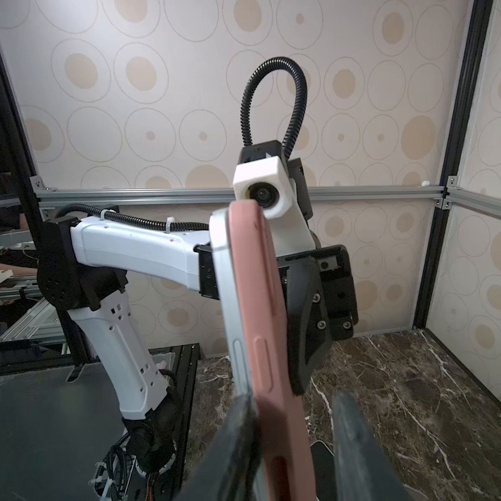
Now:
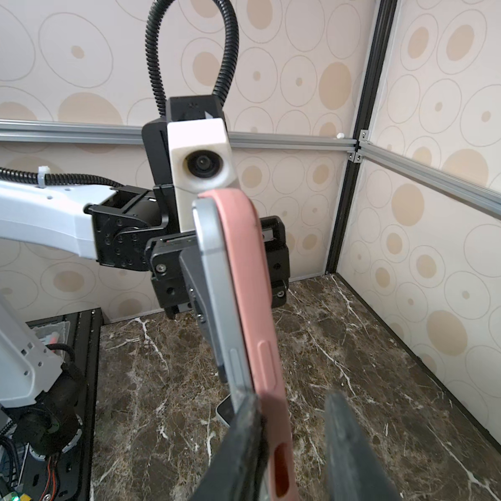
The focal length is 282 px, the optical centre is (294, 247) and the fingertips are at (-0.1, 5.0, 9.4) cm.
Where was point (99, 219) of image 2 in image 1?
[203, 256]
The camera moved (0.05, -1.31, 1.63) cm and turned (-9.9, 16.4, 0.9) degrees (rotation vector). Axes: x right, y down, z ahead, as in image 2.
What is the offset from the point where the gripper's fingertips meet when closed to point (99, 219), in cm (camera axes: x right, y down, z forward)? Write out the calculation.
Same point in image 1: (203, 256)
Lens distortion: small
With the camera's turn undone = (203, 256) rotated by (9.9, -16.4, -0.9) degrees = (100, 207)
Shift in y = 207 - 219 = -12 px
Pixels from centre = 207 - 247 = -40 px
Depth = (focal length * move down - pixels from centre * move ahead) / shift = (282 * (-1.31) - (-40) * 1.63) / (-12) = (-369.42 - (-65.2)) / (-12) = -304.22 / (-12) = 25.4 cm
Right of the camera: about -17.7 cm
Down from the camera: about -2.4 cm
Offset = (right, down, depth) - fingertips = (-17.7, -2.4, 25.4) - (-0.1, 5.0, 9.4) = (-17.6, -7.4, 16.0) cm
Is that point where the fingertips would close? no
